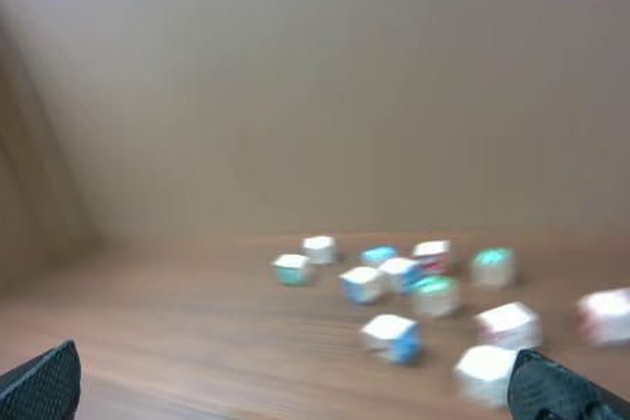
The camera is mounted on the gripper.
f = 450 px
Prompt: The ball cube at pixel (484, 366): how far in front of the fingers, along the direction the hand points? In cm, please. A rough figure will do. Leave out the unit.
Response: 19

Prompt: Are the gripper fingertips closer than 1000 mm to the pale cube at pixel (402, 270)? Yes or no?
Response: yes

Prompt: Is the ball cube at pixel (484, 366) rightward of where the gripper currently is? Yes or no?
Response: yes

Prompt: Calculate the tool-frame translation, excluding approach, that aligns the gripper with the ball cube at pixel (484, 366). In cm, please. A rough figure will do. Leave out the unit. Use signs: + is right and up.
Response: 14, -18

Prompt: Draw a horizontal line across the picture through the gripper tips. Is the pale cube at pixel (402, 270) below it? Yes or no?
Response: no

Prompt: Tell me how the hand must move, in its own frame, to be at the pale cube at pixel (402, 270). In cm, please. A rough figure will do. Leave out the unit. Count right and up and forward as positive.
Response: 12, -20, 36

